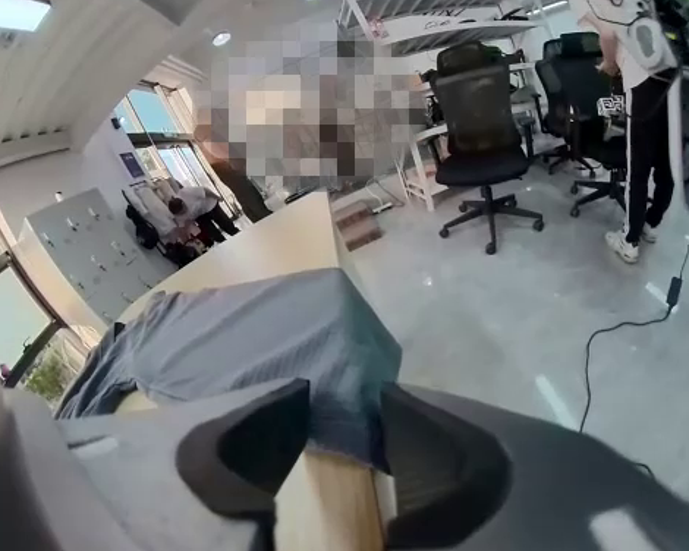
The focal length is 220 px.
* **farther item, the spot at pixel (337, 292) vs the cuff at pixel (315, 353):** The spot at pixel (337, 292)
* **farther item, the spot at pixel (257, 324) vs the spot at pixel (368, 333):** The spot at pixel (257, 324)
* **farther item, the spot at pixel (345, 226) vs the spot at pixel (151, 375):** The spot at pixel (345, 226)
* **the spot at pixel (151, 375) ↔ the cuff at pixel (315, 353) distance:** 8.2 inches
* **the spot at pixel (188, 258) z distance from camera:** 110.1 inches
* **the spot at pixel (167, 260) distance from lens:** 103.2 inches
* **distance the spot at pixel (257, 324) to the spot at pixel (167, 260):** 135.1 inches
